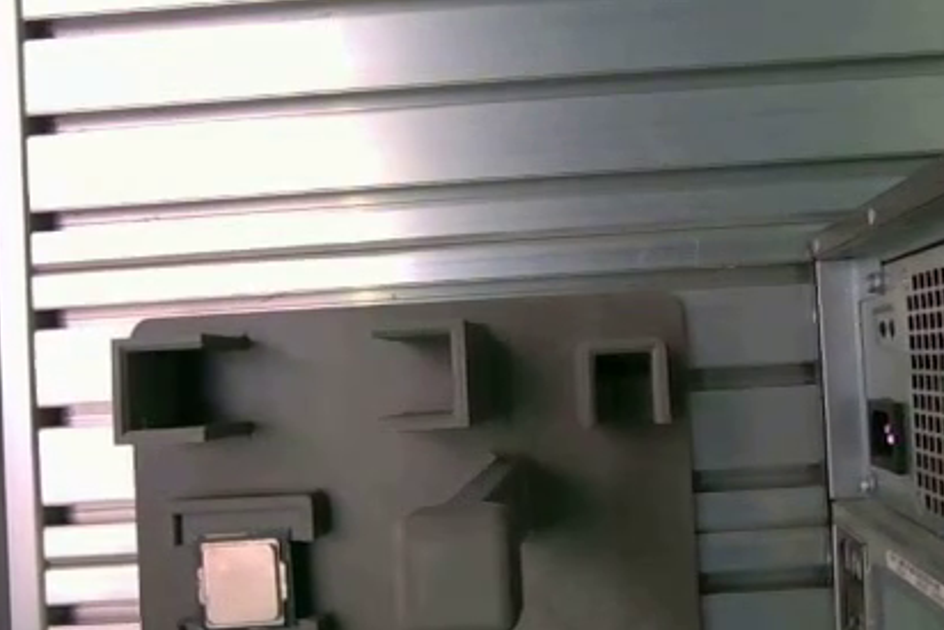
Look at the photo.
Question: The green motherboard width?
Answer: green motherboard not visible

